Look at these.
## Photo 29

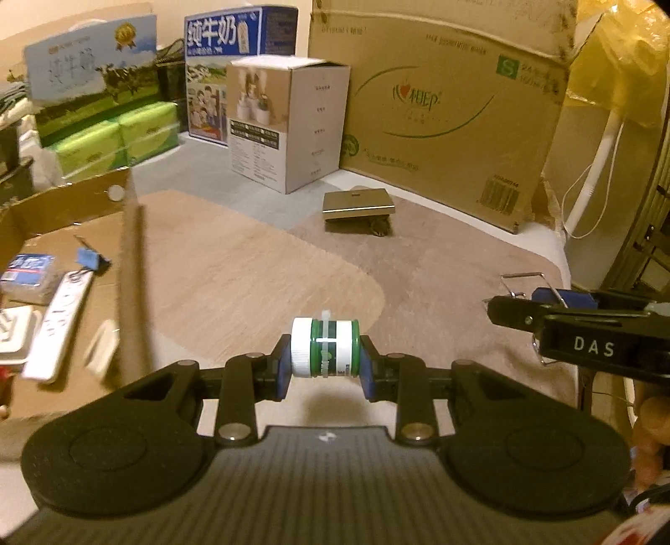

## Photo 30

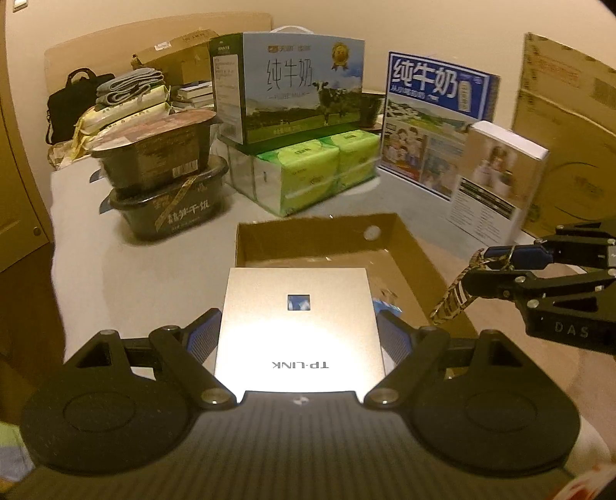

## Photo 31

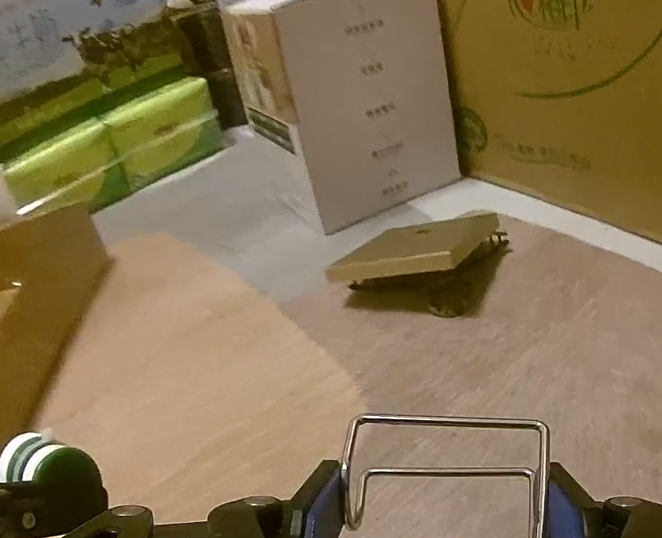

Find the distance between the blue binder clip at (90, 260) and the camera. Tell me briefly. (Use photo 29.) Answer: The camera is 10.7 inches from the blue binder clip at (90, 260).
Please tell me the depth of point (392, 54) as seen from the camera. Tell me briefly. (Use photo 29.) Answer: Maybe 14.6 inches.
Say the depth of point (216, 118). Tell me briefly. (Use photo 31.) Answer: Somewhere near 28.1 inches.
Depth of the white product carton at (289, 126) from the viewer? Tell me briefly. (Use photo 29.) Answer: Estimated at 14.8 inches.
